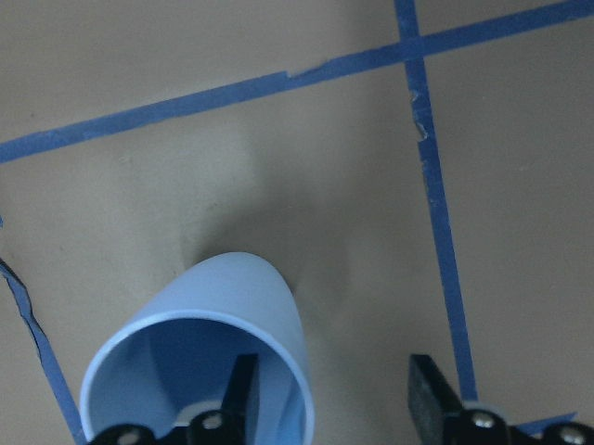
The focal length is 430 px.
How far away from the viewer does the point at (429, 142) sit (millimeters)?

about 225 millimeters

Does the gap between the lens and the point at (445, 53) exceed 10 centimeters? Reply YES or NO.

YES

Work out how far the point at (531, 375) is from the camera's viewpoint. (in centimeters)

about 25.8 centimeters

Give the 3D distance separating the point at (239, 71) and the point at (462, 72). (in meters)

about 0.112 meters

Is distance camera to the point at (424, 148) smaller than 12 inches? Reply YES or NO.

YES

